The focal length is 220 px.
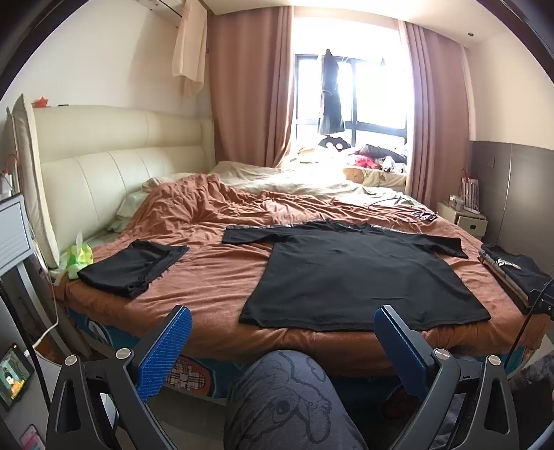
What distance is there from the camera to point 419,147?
5.213 feet

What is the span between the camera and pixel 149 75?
3.686 ft

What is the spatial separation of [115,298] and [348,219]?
904 mm

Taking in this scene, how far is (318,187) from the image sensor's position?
53.65 inches

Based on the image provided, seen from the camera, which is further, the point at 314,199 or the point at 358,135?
the point at 358,135

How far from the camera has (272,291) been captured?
1.471 ft

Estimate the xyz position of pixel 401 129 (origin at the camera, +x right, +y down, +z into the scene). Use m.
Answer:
(1.690, -1.349, 2.453)

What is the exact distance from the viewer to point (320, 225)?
87.7cm

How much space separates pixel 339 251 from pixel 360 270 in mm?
130

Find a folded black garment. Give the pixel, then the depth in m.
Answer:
(133, 268), 0.505 m

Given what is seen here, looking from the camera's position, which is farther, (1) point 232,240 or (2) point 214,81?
(2) point 214,81

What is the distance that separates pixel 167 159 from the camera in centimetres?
132.4

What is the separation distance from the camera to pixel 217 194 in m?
1.152

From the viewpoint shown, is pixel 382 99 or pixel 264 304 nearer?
pixel 264 304

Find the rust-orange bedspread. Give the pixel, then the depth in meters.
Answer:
(215,280), 0.499 meters

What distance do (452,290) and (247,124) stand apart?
6.494 ft

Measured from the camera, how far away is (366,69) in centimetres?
230.8

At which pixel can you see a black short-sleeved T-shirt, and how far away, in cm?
[358,280], 48.8 cm

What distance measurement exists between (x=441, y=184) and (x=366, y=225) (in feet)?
4.785

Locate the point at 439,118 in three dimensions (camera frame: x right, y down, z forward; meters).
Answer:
(1.499, -1.047, 1.447)
